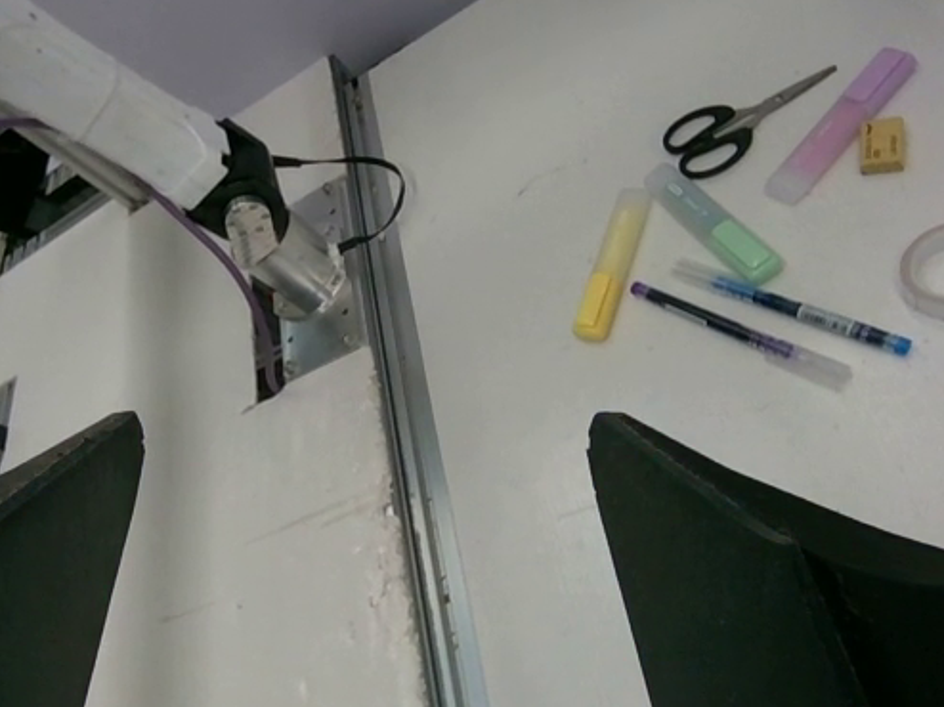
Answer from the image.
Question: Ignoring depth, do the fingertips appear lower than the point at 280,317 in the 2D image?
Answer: yes

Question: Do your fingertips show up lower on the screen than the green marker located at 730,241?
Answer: yes

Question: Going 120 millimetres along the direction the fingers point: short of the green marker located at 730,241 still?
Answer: yes

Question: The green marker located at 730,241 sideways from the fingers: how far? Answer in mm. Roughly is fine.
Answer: 231 to the right

